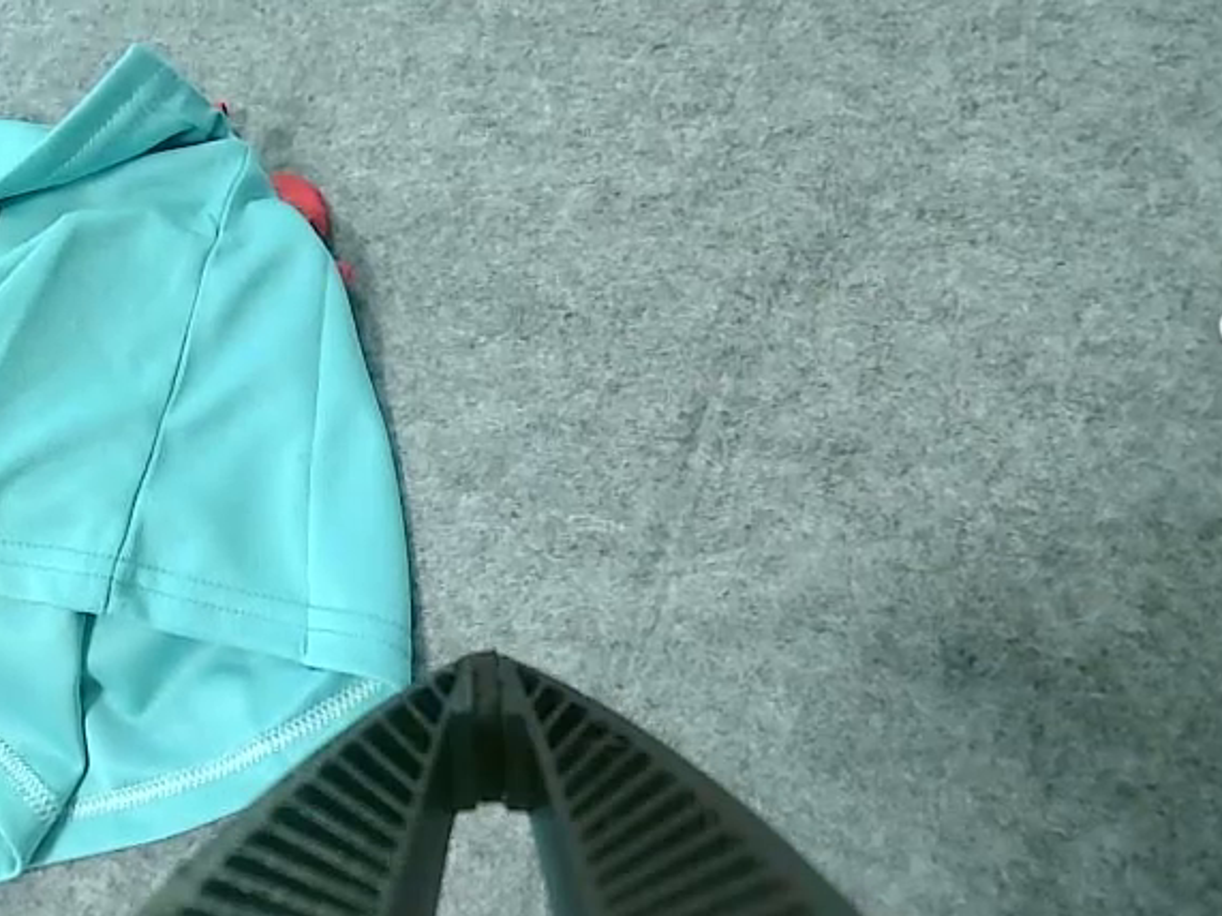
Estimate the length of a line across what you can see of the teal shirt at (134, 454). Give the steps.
Real size ≈ 23.6 cm
Opposite edges: (116, 62), (153, 840)
Apparent size = √((153 − 116)² + (840 − 62)²) = 779 px
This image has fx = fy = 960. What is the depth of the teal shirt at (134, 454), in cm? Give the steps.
Distance = focal length × real size / apparent size = 960 × 23.6 / 779 = 29.1 cm
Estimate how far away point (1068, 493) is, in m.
0.256
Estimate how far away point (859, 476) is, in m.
0.271
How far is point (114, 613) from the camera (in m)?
0.290
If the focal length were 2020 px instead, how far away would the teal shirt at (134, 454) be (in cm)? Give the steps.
Distance = focal length × real size / apparent size = 2020 × 23.6 / 779 = 61.2 cm
